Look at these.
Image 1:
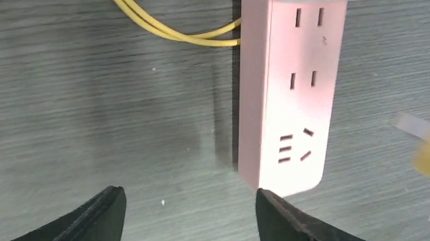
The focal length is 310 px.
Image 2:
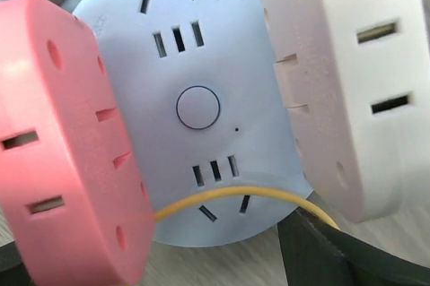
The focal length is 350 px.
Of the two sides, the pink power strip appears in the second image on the left.
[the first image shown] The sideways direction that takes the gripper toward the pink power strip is right.
